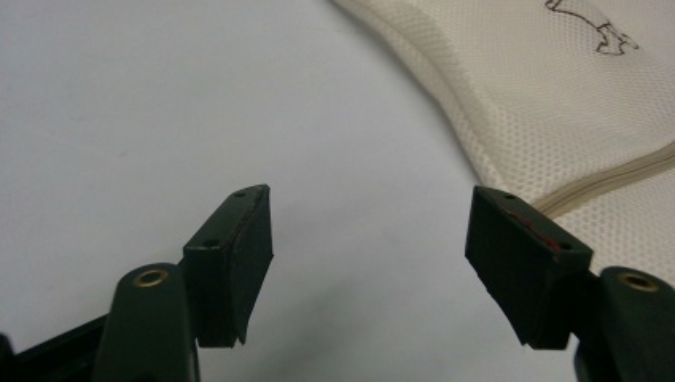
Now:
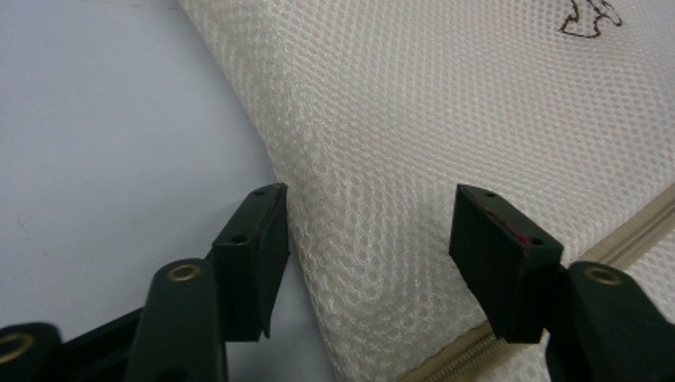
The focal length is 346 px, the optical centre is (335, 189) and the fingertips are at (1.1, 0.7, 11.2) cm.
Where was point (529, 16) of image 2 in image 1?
[573, 41]
